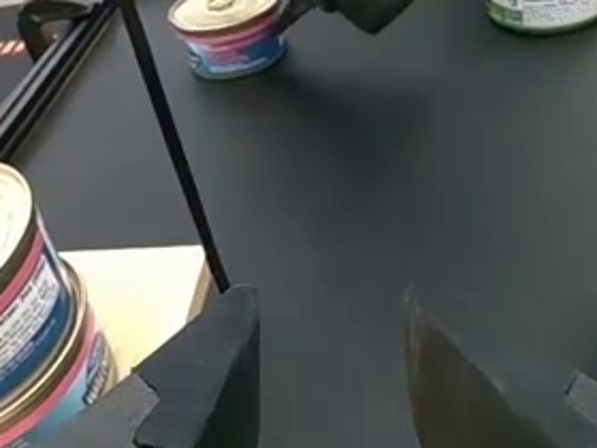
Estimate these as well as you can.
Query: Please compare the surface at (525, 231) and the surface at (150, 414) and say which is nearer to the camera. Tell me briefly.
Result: The surface at (150, 414), by the look of it.
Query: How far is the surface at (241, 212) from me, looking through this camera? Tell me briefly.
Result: Depth: 397 mm.
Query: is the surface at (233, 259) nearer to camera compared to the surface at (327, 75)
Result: yes
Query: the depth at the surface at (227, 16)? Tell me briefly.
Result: About 500 mm from the camera.
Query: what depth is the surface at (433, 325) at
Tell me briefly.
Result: 93 mm.
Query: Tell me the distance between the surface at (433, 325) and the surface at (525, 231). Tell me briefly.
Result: Around 269 mm.
